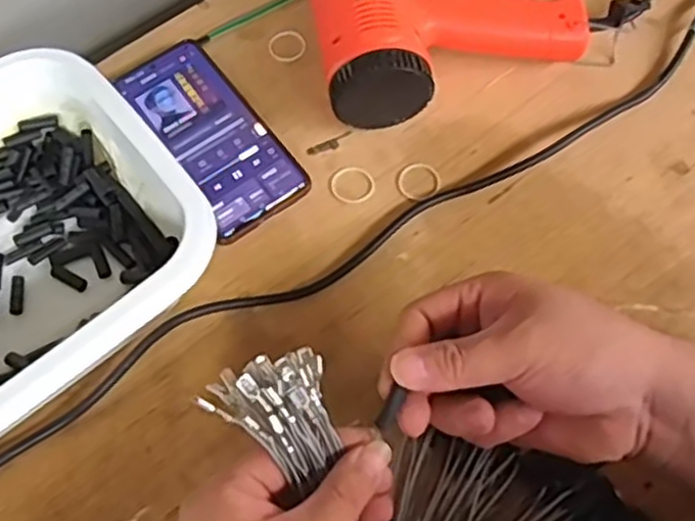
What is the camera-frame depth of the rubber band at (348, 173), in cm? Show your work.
Edges: (328, 185), (376, 185)
Real size across the line of sight ≈ 3.3 cm
Apparent size = 376 - 328 = 48 px
Focal length ≈ 750 px
Depth = focal length × real size / apparent size = 750 × 3.3 / 48 = 51.6 cm
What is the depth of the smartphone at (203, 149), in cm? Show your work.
Edges: (159, 53), (271, 215)
Real size across the line of sight ≈ 14.0 cm
Apparent size = √((271 - 159)² + (215 - 53)²) = 197 px
Depth = focal length × real size / apparent size = 750 × 14.0 / 197 = 53.3 cm
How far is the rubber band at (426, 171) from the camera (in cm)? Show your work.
Edges: (395, 181), (441, 181)
Real size across the line of sight ≈ 3.1 cm
Apparent size = 441 - 395 = 46 px
Depth = focal length × real size / apparent size = 750 × 3.1 / 46 = 50.5 cm
